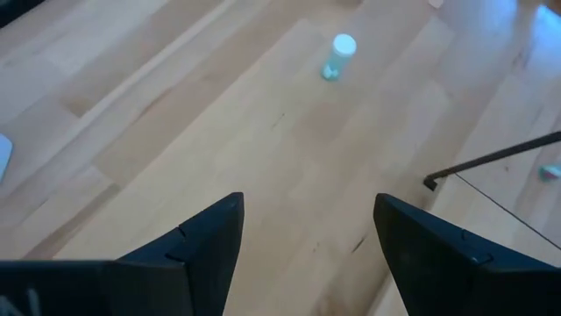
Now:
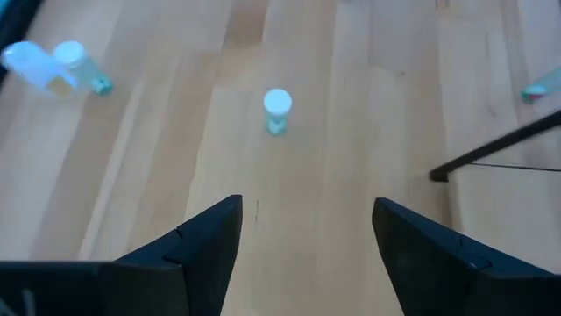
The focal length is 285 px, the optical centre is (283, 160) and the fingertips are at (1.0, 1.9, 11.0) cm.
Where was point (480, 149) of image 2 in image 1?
[473, 161]
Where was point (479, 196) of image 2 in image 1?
[450, 206]
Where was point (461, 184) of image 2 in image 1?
[439, 196]
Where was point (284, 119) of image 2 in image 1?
[338, 69]
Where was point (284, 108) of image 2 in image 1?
[346, 53]
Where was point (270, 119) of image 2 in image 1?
[328, 64]
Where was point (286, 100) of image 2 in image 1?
[351, 48]
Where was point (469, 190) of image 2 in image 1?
[443, 203]
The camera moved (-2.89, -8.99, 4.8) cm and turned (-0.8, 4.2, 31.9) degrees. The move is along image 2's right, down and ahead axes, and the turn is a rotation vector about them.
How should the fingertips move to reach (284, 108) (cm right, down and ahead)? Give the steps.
Same point in image 1: (346, 53)
Lens distortion: small
With the camera's turn undone = (346, 53) rotated by (0.8, -4.2, -31.9) degrees = (259, 38)
Parallax in y = 38 - 108 = -70 px
Pixels from centre = 38 - 160 = -122 px
Depth = (focal length * move down - pixels from centre * move ahead) / parallax = (285 * (-8.99) - (-122) * 4.8) / (-70) = (-2562.15 - (-585.6)) / (-70) = -1976.55 / (-70) = 28.2 cm
Right of the camera = (x - centre x) * depth / focal length = (284 - 283) * 28.2 / 285 = 0.1 cm
Down from the camera = (y - centre y) * depth / focal length = (108 - 160) * 28.2 / 285 = -5.1 cm
From the fingertips = (right, down, depth) - fingertips = (0.1, -5.1, 28.2) - (1.0, 1.9, 11.0) = (-0.9, -7.0, 17.2) cm
Between the fingers? no
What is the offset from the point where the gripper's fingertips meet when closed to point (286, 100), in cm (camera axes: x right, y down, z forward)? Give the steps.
Same point in image 1: (351, 48)
Lens distortion: small
With the camera's turn undone = (351, 48) rotated by (0.8, -4.2, -31.9) degrees = (261, 31)
Parallax in y = 31 - 100 = -69 px
Pixels from centre = 31 - 160 = -129 px
Depth = (focal length * move down - pixels from centre * move ahead) / parallax = (285 * (-8.99) - (-129) * 4.8) / (-69) = (-2562.15 - (-619.2)) / (-69) = -1942.95 / (-69) = 28.2 cm
Right of the camera = (x - centre x) * depth / focal length = (286 - 283) * 28.2 / 285 = 0.3 cm
Down from the camera = (y - centre y) * depth / focal length = (100 - 160) * 28.2 / 285 = -5.9 cm
From the fingertips = (right, down, depth) - fingertips = (0.3, -5.9, 28.2) - (1.0, 1.9, 11.0) = (-0.7, -7.8, 17.2) cm
Between the fingers? no
